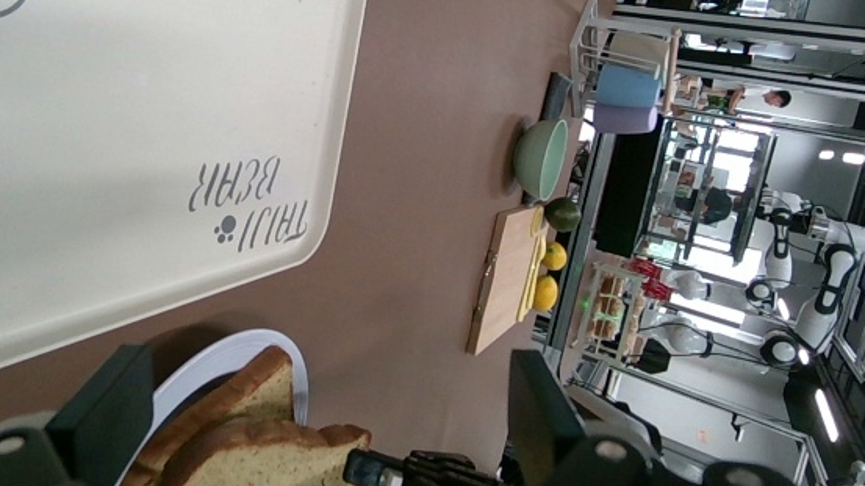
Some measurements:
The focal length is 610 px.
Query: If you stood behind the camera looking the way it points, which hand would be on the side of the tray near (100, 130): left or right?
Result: left
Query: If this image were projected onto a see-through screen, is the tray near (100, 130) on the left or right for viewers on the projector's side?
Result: left
